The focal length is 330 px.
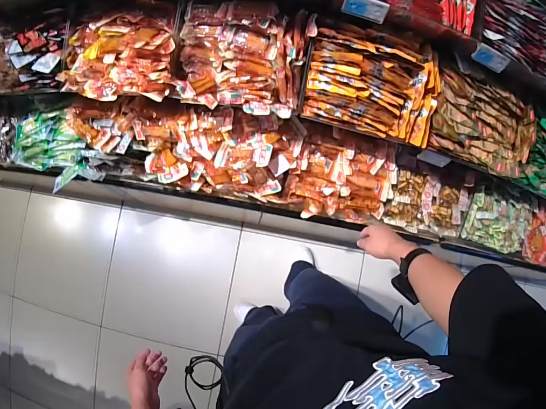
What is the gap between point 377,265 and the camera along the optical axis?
1595mm

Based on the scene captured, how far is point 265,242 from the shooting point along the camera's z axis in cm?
149.5

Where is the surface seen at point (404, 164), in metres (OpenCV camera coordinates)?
(0.394, -0.126, 0.935)

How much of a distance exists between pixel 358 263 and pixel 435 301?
1.111m

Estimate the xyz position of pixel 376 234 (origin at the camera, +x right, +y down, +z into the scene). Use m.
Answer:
(0.218, 0.059, 0.669)

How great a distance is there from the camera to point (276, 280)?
1.434 metres

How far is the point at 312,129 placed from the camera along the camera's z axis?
0.879 meters

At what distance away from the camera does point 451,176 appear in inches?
36.92

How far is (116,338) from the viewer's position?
1.403 meters

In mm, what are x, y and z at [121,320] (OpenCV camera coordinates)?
(-746, 564, 1440)

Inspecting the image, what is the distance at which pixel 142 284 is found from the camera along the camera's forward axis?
1.658 m

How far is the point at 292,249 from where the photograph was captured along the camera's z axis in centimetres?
147.3

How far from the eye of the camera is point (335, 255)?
5.026 feet

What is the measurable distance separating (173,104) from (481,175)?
96.0 cm
